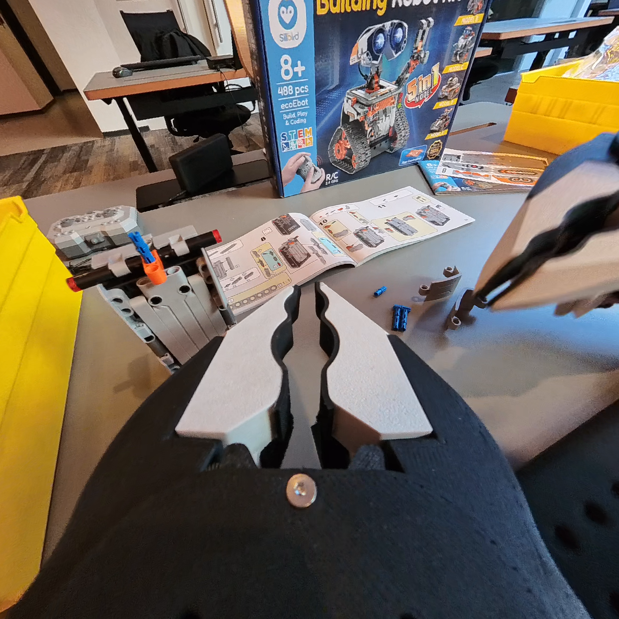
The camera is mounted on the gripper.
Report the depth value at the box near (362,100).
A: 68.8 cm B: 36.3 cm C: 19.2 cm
B
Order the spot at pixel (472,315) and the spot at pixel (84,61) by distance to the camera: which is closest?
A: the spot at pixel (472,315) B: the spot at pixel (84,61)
A
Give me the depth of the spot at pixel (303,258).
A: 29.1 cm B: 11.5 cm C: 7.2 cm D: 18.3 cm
A
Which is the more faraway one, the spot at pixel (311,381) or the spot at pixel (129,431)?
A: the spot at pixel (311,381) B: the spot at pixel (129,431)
A
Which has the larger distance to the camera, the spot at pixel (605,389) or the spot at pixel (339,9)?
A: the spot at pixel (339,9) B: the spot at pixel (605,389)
A
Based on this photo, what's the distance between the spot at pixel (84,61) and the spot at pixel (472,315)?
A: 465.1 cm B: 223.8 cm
A
